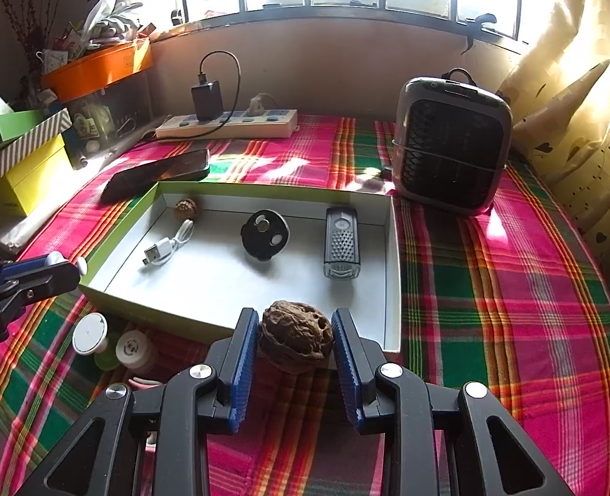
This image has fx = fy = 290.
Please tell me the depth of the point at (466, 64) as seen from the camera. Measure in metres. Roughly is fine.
0.39 m
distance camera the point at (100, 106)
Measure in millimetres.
428 mm
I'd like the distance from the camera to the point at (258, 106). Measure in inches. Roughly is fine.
18 in
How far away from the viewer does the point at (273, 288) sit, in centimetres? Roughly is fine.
22 cm
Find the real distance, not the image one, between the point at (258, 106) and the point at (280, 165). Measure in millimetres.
165 mm
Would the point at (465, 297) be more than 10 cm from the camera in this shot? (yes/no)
yes
